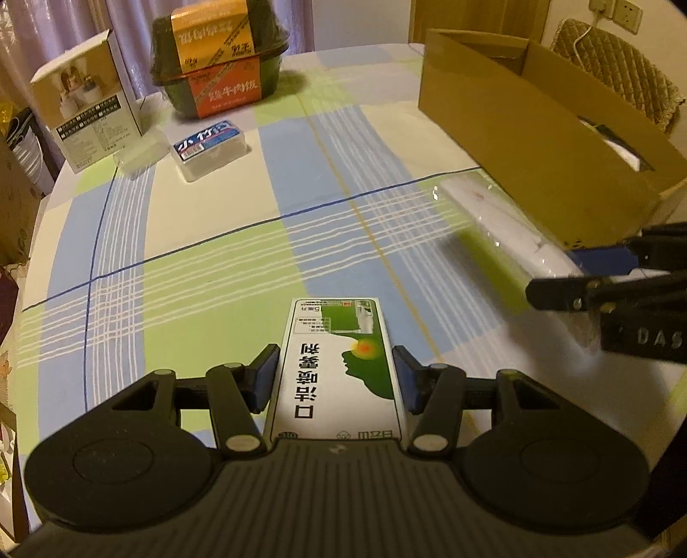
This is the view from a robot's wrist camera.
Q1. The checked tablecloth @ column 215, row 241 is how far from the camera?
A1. The checked tablecloth @ column 215, row 241 sits 284 millimeters from the camera.

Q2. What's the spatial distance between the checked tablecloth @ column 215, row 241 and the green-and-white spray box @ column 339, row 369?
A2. As the crow flies, the checked tablecloth @ column 215, row 241 to the green-and-white spray box @ column 339, row 369 is 202 millimeters.

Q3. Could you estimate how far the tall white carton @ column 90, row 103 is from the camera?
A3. Looking through the camera, the tall white carton @ column 90, row 103 is about 303 millimeters away.

